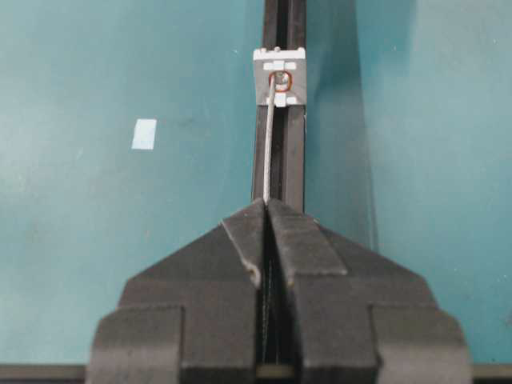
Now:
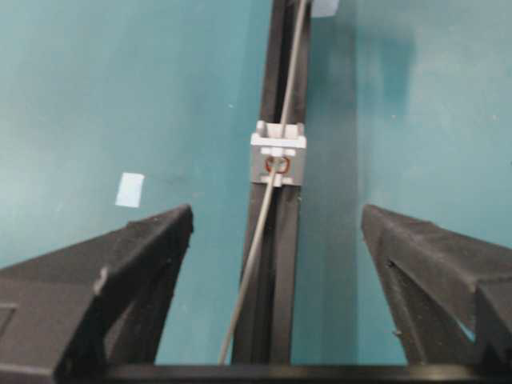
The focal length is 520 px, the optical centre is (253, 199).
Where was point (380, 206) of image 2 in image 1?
[386, 130]
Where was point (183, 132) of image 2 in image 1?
[192, 79]
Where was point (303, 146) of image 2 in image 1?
[303, 56]
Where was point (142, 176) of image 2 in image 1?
[154, 121]
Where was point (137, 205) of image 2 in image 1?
[152, 147]
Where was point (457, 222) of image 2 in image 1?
[463, 140]
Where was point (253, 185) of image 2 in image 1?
[259, 107]
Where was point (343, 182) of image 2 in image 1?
[349, 112]
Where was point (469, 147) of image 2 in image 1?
[471, 70]
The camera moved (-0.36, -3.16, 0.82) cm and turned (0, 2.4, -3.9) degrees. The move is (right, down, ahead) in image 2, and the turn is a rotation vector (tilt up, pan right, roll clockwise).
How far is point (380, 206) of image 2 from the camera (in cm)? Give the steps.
Match in image 1: (386, 130)
Lens distortion: small
Corrected for the turn = (386, 130) rotated by (0, -2.4, 3.9) degrees = (367, 139)
Disparity in y = 139 - 206 = -67 px
Pixels from centre = 139 - 199 = -60 px
Depth = (focal length * move down - pixels from centre * move ahead) / disparity = (520 * (-3.16) - (-60) * 0.82) / (-67) = (-1643.2 - (-49.2)) / (-67) = -1594 / (-67) = 23.8 cm
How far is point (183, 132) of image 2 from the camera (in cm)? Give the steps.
Match in image 1: (192, 79)
Lens distortion: small
Corrected for the turn = (192, 79) rotated by (0, -2.4, 3.9) degrees = (178, 74)
Disparity in y = 74 - 132 = -58 px
Pixels from centre = 74 - 199 = -125 px
Depth = (focal length * move down - pixels from centre * move ahead) / disparity = (520 * (-3.16) - (-125) * 0.82) / (-58) = (-1643.2 - (-102.5)) / (-58) = -1540.7 / (-58) = 26.6 cm
